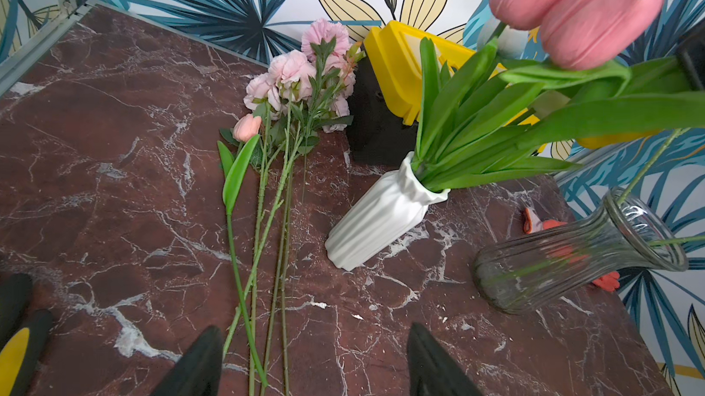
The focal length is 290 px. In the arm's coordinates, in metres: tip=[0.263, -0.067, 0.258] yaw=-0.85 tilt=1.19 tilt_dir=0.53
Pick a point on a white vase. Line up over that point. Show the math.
White vase: at (389, 209)
Where the gripper would land: (202, 389)
Error right in the picture ≈ 0.133 m
Error up in the picture ≈ 0.135 m
Picture right, in the arm's axes = (cos(yaw), sin(yaw)) = (cos(-0.85), sin(-0.85)) = (0.660, -0.751)
Picture up, in the arm's axes = (-sin(yaw), cos(yaw)) = (0.751, 0.660)
Move = error right × picture right + error up × picture up = 0.133 × (0.660, -0.751) + 0.135 × (0.751, 0.660) = (0.189, -0.011) m
Target = tip + move = (0.263, -0.067) + (0.189, -0.011) = (0.452, -0.078) m
Length of the move = √(0.189² + (-0.011)²) = 0.189 m
Lined up to begin with (within 0.02 m)? 0.189 ≥ 0.02, so no
